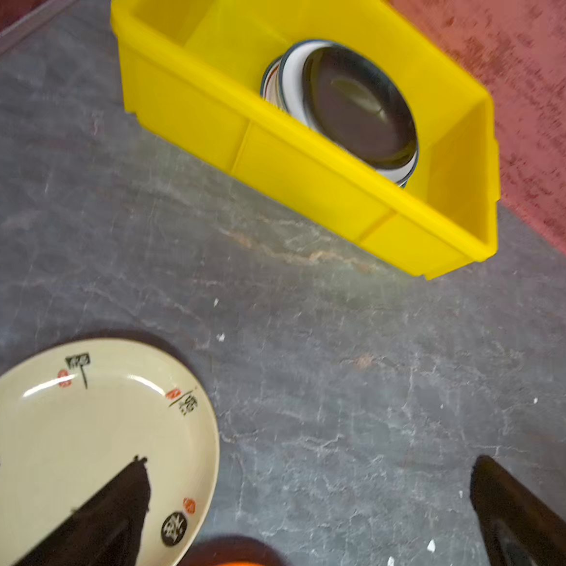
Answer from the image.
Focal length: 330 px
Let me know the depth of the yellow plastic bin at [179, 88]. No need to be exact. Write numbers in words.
ten inches
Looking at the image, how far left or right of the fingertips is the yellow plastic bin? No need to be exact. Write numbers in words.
left by four inches
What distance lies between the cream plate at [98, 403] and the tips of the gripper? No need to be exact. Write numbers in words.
eight inches
